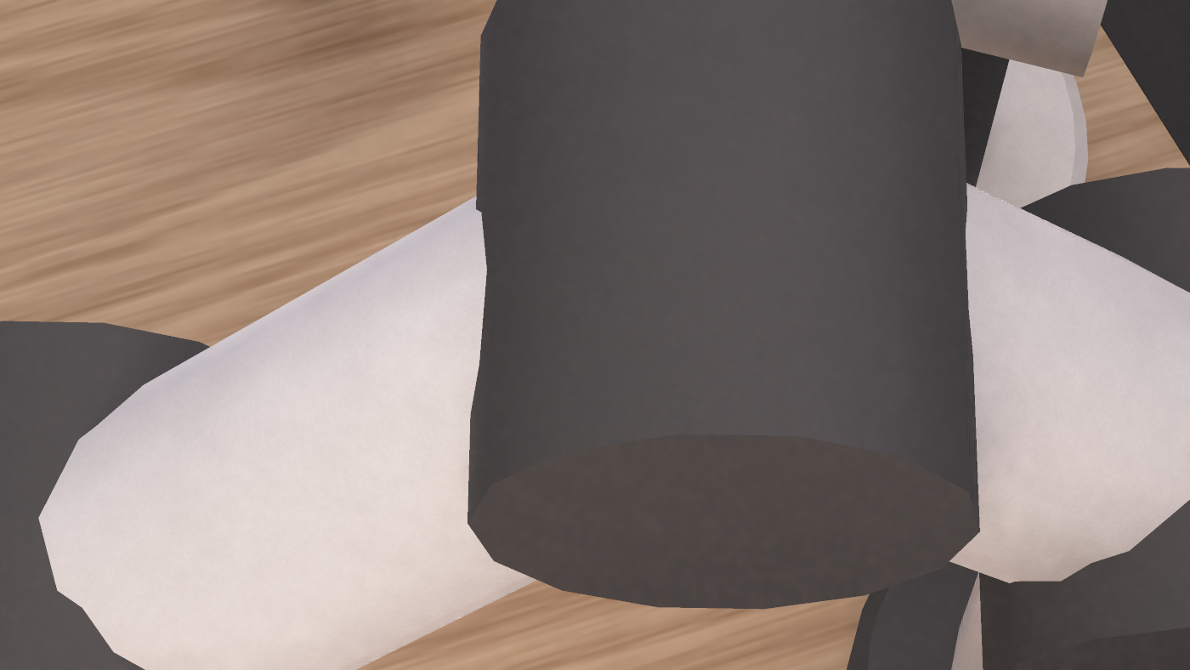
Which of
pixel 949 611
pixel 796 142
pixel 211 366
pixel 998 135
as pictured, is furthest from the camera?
pixel 998 135

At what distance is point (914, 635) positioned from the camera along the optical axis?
2.708 ft

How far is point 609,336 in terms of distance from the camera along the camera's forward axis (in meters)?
0.55

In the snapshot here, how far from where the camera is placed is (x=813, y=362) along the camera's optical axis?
1.792ft

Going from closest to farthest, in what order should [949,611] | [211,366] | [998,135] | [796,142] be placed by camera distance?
1. [796,142]
2. [211,366]
3. [949,611]
4. [998,135]

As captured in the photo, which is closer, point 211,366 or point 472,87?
point 211,366

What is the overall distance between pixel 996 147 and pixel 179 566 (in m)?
0.33

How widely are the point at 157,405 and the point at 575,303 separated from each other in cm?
11.1

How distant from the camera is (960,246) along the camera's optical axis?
58.4 cm

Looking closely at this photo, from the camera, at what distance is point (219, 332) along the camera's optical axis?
894 millimetres

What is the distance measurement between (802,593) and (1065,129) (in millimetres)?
303

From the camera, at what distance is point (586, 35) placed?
577mm

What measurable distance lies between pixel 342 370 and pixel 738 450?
0.295 feet

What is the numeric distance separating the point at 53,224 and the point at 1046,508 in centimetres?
37.5

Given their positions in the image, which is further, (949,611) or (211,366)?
(949,611)

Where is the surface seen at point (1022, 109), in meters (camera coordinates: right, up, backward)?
(0.115, 0.060, -0.885)

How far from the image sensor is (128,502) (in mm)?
624

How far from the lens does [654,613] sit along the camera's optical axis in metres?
0.86

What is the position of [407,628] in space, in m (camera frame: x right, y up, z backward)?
(-0.035, -0.055, -0.624)

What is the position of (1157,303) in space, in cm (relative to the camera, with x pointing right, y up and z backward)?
(10.9, 0.6, -63.8)

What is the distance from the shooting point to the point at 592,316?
0.56 m

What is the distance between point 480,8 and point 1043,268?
1.160 ft
